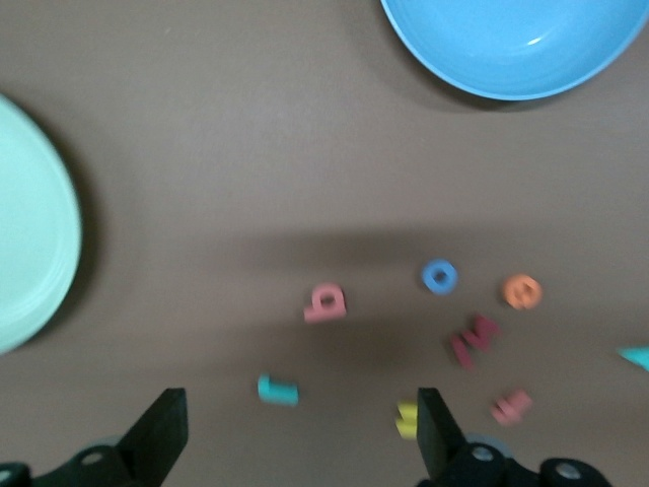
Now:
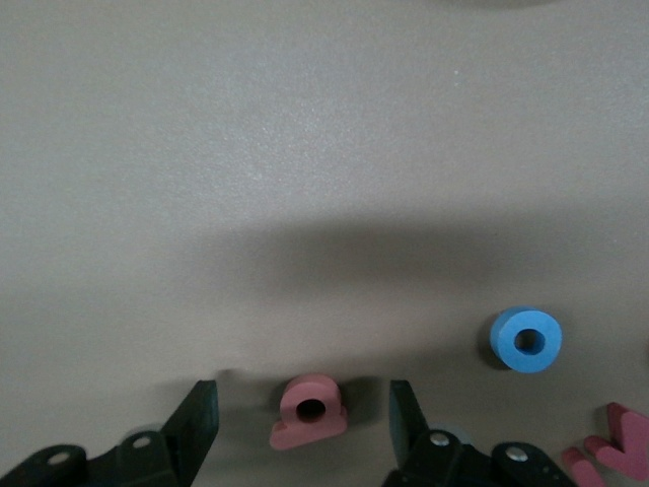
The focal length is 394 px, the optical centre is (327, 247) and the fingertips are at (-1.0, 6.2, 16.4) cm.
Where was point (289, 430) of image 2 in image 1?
[315, 312]
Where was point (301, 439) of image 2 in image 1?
[322, 318]
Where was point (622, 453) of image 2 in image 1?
[477, 337]
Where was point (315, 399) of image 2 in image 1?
[329, 294]
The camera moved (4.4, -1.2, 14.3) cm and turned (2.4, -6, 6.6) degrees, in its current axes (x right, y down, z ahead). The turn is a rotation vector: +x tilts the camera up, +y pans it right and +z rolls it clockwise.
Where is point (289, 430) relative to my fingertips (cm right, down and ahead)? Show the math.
Same point in image 1: (315, 312)
Lens distortion: small
With the camera's turn undone = (315, 312) rotated by (-2.4, 6, -6.6) degrees = (365, 328)
Parallax in y = 328 - 430 = -102 px
Pixels from centre = 328 - 247 = 81 px
Depth = (focal length × move down - pixels from centre × move ahead) / parallax = (394 × (-1.2) - 81 × 14.3) / (-102) = (-472.8 - 1158.3) / (-102) = -1631.1 / (-102) = 16.0 cm
Right of the camera = (x - centre x) × depth / focal length = (289 - 327) × 16.0 / 394 = -1.5 cm
Down from the camera = (y - centre y) × depth / focal length = (430 - 247) × 16.0 / 394 = 7.4 cm
Offset = (right, down, depth) - fingertips = (-1.5, 7.4, 16.0) - (-1.0, 6.2, 16.4) = (-0.5, 1.2, -0.4) cm
Would closing now pinch that exact spot? maybe
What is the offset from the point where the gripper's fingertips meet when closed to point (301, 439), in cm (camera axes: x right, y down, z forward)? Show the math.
Same point in image 1: (322, 318)
Lens distortion: small
With the camera's turn undone = (322, 318) rotated by (-2.4, 6, -6.6) degrees = (373, 333)
Parallax in y = 333 - 439 = -106 px
Pixels from centre = 333 - 247 = 86 px
Depth = (focal length × move down - pixels from centre × move ahead) / parallax = (394 × (-1.2) - 86 × 14.3) / (-106) = (-472.8 - 1229.8) / (-106) = -1702.6 / (-106) = 16.1 cm
Right of the camera = (x - centre x) × depth / focal length = (301 - 327) × 16.1 / 394 = -1.1 cm
Down from the camera = (y - centre y) × depth / focal length = (439 - 247) × 16.1 / 394 = 7.8 cm
Offset = (right, down, depth) - fingertips = (-1.1, 7.8, 16.1) - (-1.0, 6.2, 16.4) = (-0.1, 1.6, -0.3) cm
Would closing now pinch that exact spot? maybe
